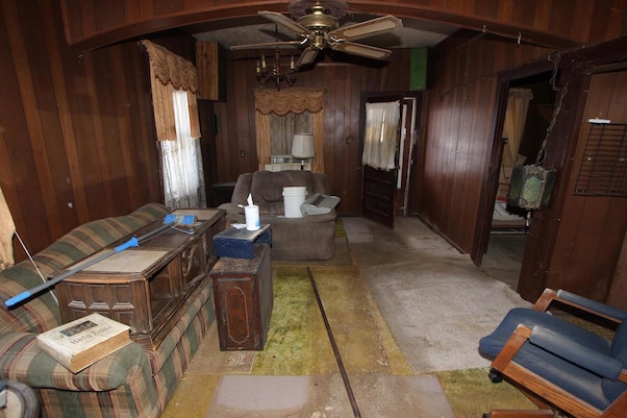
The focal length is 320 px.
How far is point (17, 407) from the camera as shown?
118 cm

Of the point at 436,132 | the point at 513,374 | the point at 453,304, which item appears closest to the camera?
the point at 513,374

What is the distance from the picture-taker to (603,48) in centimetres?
231

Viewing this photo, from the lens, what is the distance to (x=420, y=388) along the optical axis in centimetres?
202

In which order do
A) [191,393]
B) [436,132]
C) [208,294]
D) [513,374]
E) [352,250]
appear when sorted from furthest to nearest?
[436,132] > [352,250] > [208,294] > [191,393] > [513,374]

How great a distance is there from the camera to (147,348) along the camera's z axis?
5.64 feet

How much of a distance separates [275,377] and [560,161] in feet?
9.31

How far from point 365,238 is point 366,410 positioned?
3.11 meters

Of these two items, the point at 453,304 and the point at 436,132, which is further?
the point at 436,132

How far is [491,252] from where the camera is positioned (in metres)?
4.29

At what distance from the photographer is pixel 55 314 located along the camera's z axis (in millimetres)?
1776

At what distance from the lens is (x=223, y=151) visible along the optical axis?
19.2 ft

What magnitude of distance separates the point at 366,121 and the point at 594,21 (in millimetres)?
3513

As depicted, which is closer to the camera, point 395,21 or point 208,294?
point 395,21

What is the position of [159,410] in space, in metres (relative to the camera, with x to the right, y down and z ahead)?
(-0.88, 1.16, 1.78)

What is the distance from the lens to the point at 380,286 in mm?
3349

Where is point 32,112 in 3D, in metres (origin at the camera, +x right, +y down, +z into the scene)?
(-1.77, -0.61, 1.95)

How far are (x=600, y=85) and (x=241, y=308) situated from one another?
3.22m

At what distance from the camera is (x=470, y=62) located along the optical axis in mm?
4142

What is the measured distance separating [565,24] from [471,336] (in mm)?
2401

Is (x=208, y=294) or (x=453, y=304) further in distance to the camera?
(x=453, y=304)

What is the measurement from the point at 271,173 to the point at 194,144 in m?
1.14

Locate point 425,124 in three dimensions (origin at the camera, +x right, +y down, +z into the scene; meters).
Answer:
(1.99, -1.50, 5.69)
